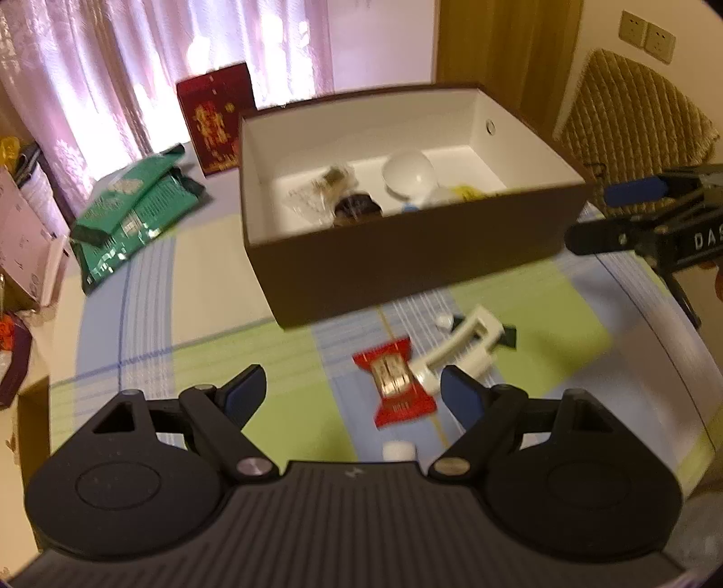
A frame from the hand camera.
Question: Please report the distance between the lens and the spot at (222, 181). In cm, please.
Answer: It's about 46.7 centimetres away.

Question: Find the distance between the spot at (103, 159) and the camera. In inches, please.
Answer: It's roughly 43.7 inches from the lens.

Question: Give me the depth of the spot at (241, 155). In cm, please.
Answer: Close to 31.0 centimetres.

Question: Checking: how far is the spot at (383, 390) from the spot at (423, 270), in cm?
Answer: Approximately 11.4 centimetres.

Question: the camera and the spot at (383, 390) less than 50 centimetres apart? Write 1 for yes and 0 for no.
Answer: 1

